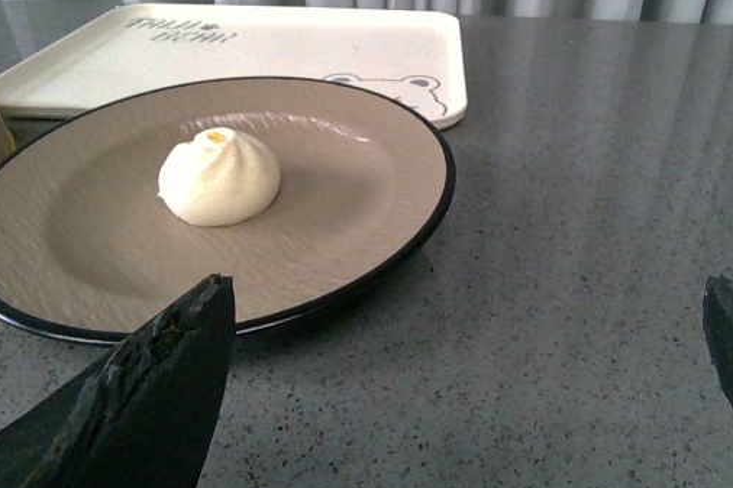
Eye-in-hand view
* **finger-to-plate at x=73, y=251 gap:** 222 millimeters
